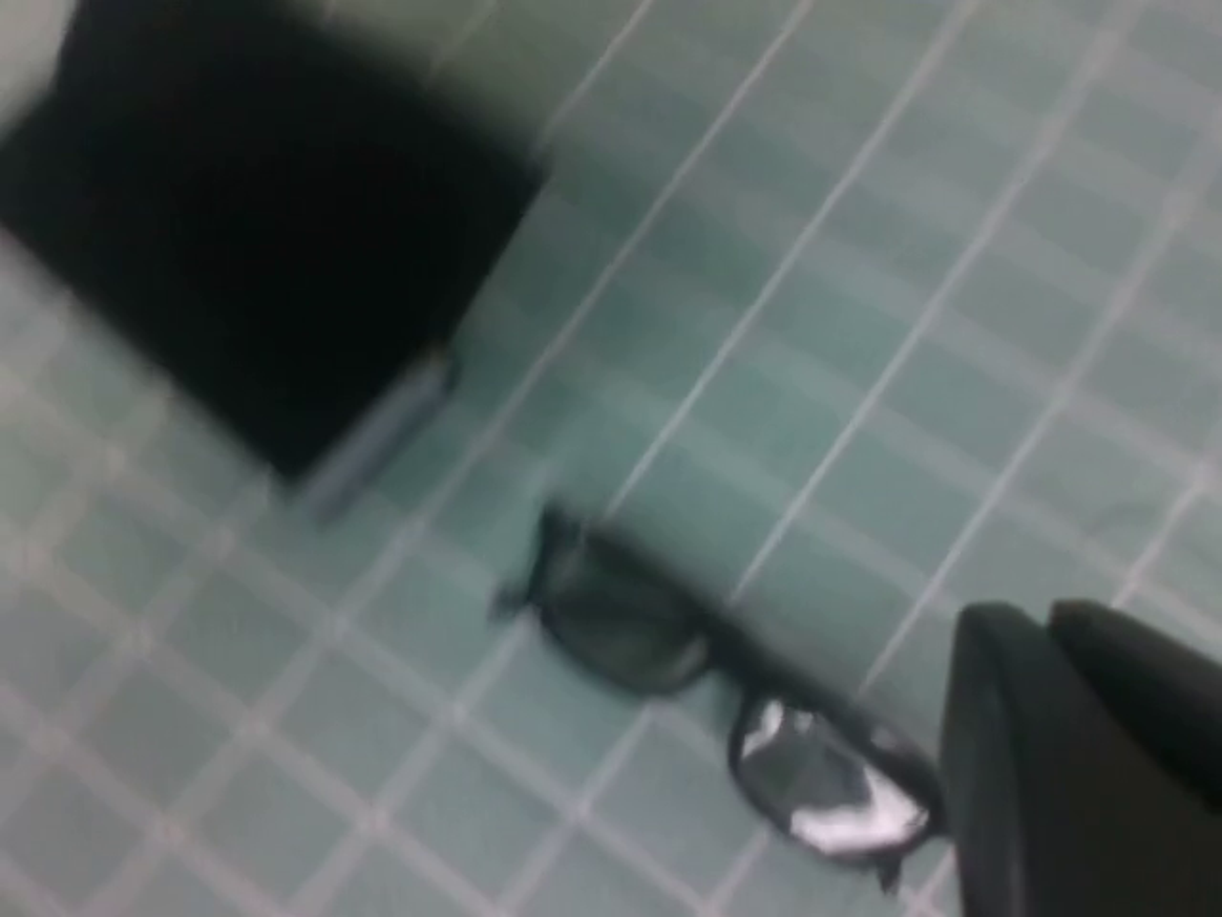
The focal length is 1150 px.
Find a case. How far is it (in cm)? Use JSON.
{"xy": [270, 230], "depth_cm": 36.7}
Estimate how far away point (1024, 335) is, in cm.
39.4
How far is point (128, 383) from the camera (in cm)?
40.0
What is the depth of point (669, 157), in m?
0.421
